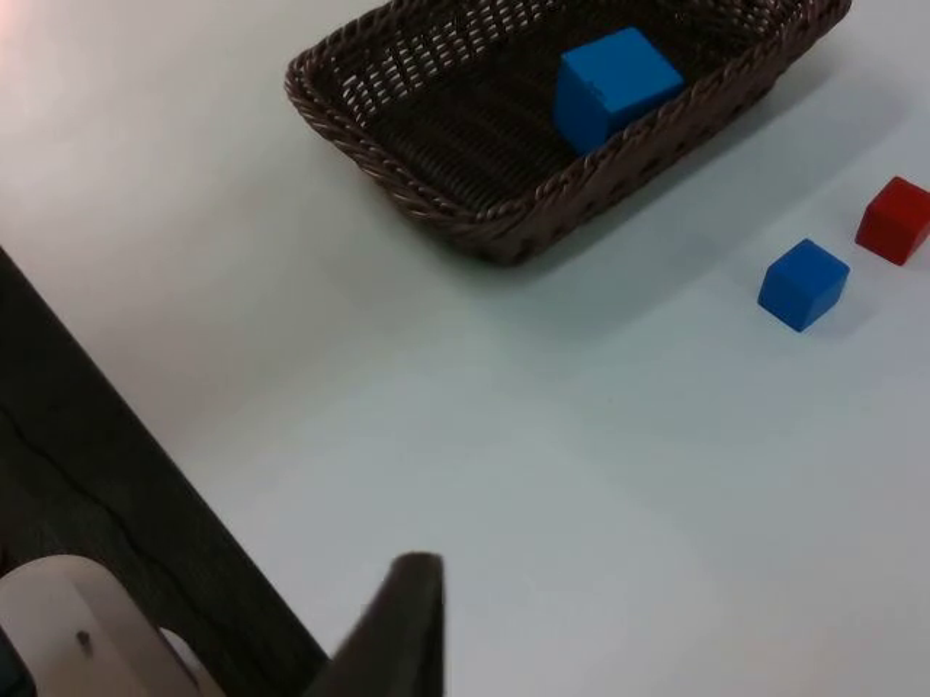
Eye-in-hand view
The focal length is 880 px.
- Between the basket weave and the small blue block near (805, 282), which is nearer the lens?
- The small blue block is the nearer one.
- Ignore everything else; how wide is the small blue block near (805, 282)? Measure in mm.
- The small blue block near (805, 282): about 39 mm.
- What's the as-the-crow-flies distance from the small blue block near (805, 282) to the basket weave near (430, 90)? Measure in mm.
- About 274 mm apart.
